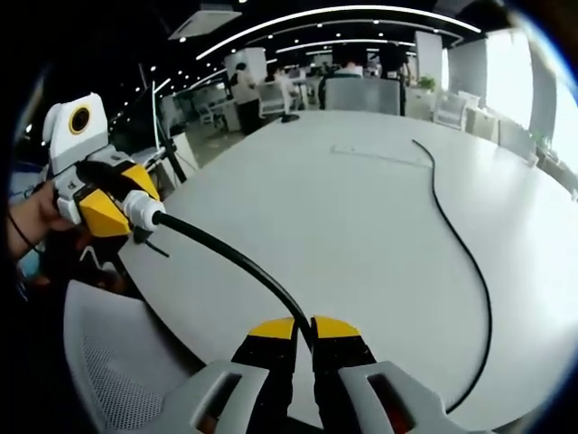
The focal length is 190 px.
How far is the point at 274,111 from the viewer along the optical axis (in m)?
2.51

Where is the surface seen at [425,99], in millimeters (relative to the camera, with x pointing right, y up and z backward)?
(2187, 2124, -2179)

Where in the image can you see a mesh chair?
(117, 361)

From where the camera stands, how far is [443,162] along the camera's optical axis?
0.43 meters

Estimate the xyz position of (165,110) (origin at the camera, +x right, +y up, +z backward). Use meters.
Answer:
(-3.435, 2.976, -3.444)

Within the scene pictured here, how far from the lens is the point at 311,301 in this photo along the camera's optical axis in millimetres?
236

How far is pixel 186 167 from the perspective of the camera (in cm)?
164.9

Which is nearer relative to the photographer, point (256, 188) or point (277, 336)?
point (277, 336)

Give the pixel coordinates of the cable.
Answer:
[230,258]

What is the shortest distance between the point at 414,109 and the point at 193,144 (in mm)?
4534

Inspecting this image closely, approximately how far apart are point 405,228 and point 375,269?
10.4 centimetres

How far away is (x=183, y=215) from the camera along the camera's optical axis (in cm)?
43.2

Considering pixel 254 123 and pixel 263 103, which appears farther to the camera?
pixel 254 123

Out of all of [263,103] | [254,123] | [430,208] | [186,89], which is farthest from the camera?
[186,89]

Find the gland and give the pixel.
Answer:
(144, 209)

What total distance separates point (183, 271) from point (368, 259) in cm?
31.8

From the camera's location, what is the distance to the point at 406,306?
0.20 metres

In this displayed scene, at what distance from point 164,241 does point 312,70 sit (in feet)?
17.84

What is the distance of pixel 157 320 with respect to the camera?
24.5 centimetres

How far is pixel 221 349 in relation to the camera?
7.83 inches
